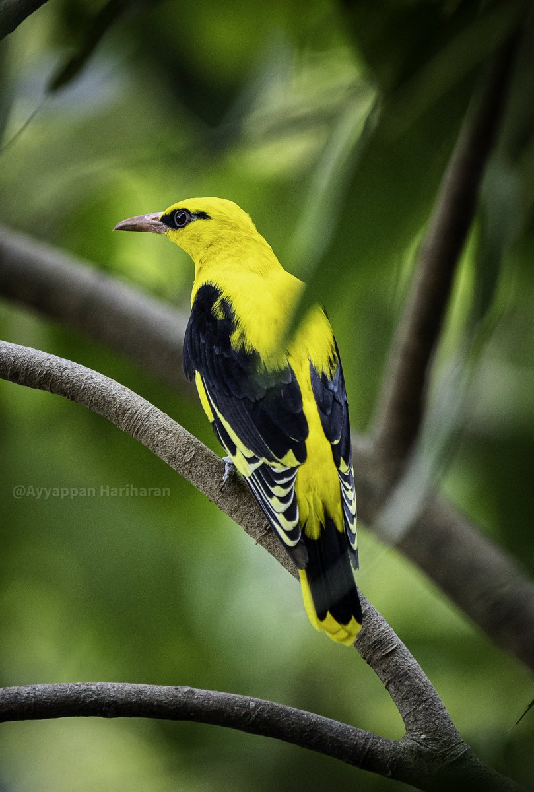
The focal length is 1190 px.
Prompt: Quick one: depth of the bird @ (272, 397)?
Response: Approx. 54.0 cm.

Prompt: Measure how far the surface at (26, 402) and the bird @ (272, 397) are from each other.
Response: Approx. 31.1 cm.

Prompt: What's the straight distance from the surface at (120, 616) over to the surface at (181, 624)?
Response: Approx. 4.1 cm.

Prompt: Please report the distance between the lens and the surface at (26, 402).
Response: Approx. 80.3 cm.

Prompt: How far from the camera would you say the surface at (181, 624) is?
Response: Approx. 78.6 cm.

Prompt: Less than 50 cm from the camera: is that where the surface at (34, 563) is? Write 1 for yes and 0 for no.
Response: 0

